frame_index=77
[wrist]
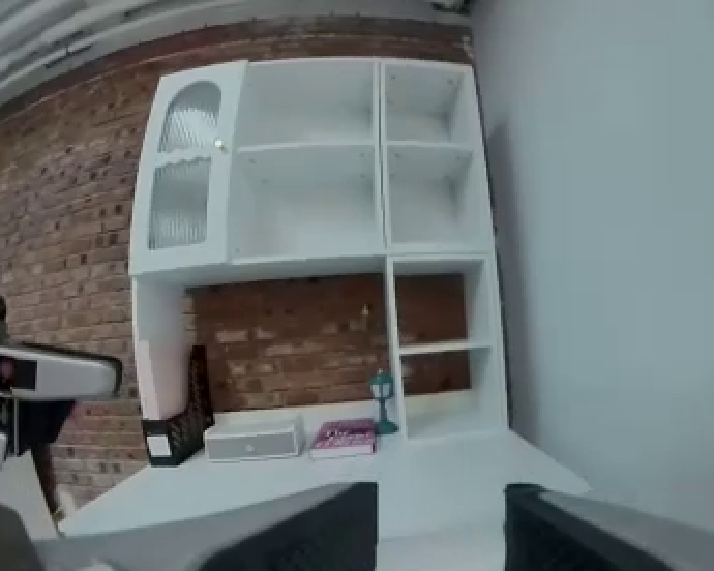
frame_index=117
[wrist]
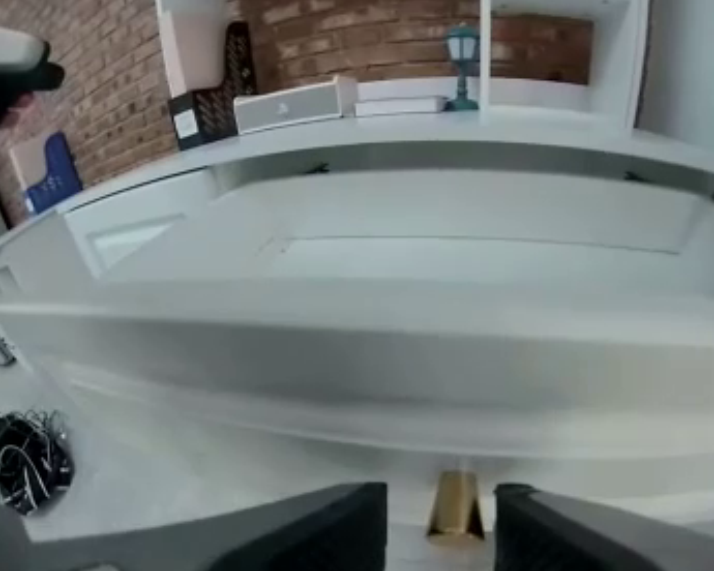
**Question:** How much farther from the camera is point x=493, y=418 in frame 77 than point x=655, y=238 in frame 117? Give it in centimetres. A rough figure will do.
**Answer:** 55 centimeters

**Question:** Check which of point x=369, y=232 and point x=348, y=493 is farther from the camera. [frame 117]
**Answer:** point x=369, y=232

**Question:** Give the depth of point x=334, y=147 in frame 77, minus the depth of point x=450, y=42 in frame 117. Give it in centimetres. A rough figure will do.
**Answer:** 33 centimeters

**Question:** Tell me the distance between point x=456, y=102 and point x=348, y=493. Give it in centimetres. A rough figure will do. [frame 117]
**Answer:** 75 centimeters

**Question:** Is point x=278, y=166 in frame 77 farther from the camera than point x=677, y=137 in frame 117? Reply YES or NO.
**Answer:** YES

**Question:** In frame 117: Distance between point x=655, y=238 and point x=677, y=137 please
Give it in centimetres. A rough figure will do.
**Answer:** 47 centimeters

